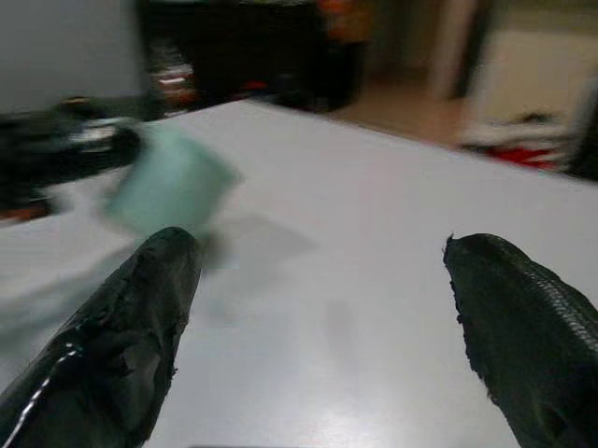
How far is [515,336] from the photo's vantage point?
0.072m

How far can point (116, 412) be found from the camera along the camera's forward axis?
63mm

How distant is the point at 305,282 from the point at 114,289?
0.239 meters

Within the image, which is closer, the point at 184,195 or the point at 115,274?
the point at 115,274

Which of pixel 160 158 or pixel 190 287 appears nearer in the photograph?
pixel 190 287

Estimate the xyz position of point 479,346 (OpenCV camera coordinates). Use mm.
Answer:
(40, 28, 84)

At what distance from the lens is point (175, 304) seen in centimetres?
7.9

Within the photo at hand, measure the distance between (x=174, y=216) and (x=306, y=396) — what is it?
151 millimetres

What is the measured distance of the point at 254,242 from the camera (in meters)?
0.342

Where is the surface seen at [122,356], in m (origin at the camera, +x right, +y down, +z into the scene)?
(-0.029, 0.022, 0.062)

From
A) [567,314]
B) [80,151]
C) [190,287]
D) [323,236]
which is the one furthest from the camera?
[323,236]

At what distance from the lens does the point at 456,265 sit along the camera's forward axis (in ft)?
0.298

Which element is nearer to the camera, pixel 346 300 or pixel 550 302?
pixel 550 302

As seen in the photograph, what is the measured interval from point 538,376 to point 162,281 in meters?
0.072

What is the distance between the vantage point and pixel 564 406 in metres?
0.063

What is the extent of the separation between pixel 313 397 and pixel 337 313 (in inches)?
2.70

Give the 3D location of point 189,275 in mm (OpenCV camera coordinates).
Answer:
(-26, 13, 90)

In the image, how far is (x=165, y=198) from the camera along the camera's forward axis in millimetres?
268

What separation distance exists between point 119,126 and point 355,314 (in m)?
0.203

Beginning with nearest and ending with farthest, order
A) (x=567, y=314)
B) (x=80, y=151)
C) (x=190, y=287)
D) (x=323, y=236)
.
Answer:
(x=567, y=314) → (x=190, y=287) → (x=80, y=151) → (x=323, y=236)

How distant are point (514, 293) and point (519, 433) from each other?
0.089 feet

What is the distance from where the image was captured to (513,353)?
0.238 feet

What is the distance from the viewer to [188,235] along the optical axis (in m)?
0.097
